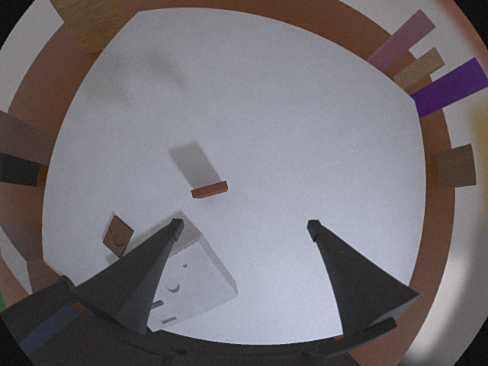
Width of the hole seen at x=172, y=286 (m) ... 0.027
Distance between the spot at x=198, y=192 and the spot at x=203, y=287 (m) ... 0.164
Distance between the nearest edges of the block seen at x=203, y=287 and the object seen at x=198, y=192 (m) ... 0.068
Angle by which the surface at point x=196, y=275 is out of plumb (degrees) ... 90
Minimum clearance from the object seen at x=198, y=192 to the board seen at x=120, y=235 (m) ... 0.163
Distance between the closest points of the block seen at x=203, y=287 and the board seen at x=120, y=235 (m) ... 0.042
